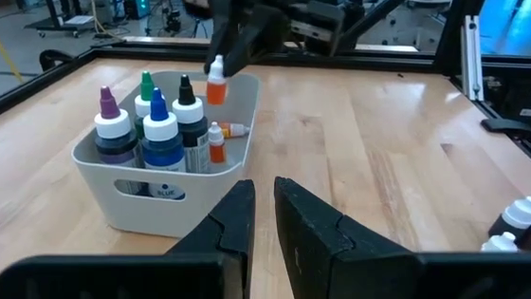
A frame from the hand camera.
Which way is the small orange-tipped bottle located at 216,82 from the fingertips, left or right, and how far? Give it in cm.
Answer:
left by 2.6cm
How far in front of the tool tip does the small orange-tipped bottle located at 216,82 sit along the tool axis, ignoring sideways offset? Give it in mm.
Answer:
about 195mm
